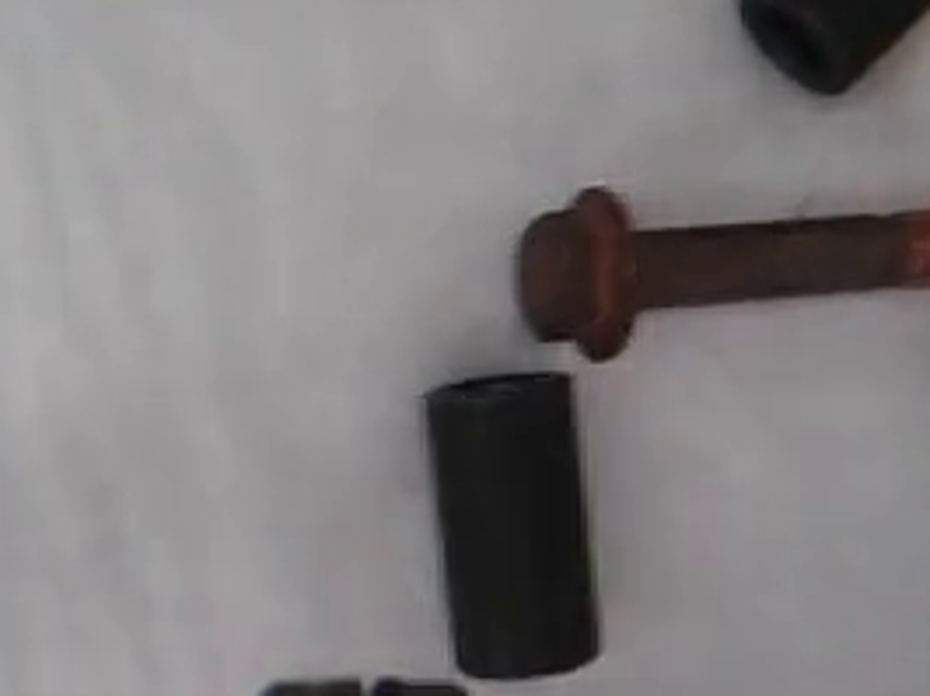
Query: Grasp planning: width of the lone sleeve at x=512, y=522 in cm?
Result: 1.7
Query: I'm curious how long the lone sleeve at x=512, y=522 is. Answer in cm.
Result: 3.4
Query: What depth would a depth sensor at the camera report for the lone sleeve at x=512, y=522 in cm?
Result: 18.3
